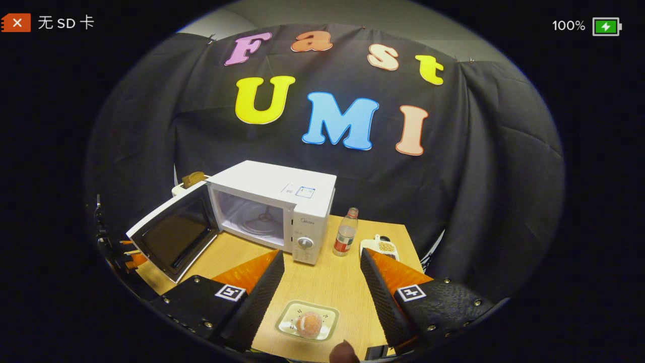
(1) How far away from the viewer does the spot at (385, 102) sit?
A) 24.1 inches
B) 5.9 inches
C) 12.0 inches
D) 48.7 inches
Solution: A
(2) Which of the spot at (261, 194) and the spot at (415, 167) is the camera farther from?
A) the spot at (261, 194)
B) the spot at (415, 167)
Solution: B
(3) Tell me the distance between the camera and the spot at (296, 189).
A) 18.3 inches
B) 39.7 inches
C) 8.4 inches
D) 86.2 inches
Solution: A
(4) Depth reading at the spot at (410, 259)?
A) 10.3 inches
B) 36.1 inches
C) 5.5 inches
D) 19.3 inches
Solution: D
(5) Distance of the spot at (296, 189) relative to the spot at (410, 259)?
A) 42.5 inches
B) 20.3 inches
C) 89.1 inches
D) 9.7 inches
Solution: B
(6) Measured from the camera, is the spot at (232, 184) farther than the spot at (358, 94)?
A) No
B) Yes
Solution: A
(7) need distance the spot at (261, 194) to the spot at (232, 184)
A) 13.8 inches
B) 2.9 inches
C) 8.2 inches
D) 4.9 inches
Solution: D
(8) Not the pixel distance, the real one: how far is the spot at (385, 102) from the spot at (358, 94)?
A) 5.3 inches
B) 10.8 inches
Solution: A
